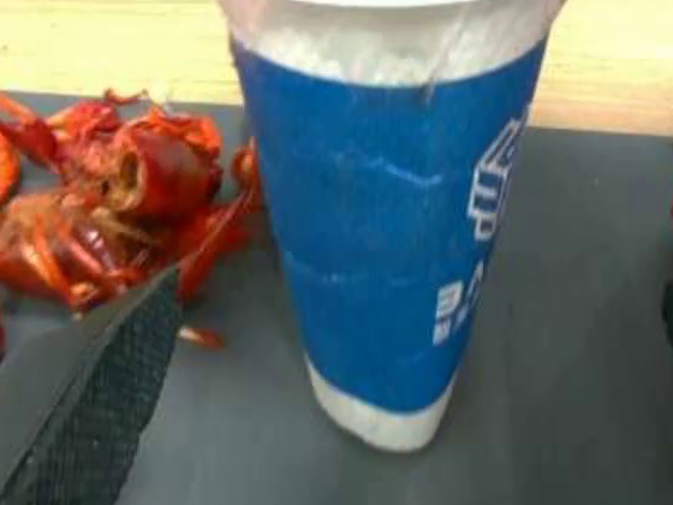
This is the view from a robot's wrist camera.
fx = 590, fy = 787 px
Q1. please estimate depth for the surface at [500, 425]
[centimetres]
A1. Around 18.3 cm.

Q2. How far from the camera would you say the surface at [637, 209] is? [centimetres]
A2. Depth: 24.7 cm.

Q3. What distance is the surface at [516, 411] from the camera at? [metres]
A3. 0.186 m, roughly.

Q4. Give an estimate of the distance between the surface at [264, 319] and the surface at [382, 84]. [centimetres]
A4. That's roughly 11.6 cm.

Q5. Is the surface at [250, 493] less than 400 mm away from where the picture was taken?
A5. yep

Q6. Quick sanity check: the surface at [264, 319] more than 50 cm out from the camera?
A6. nope

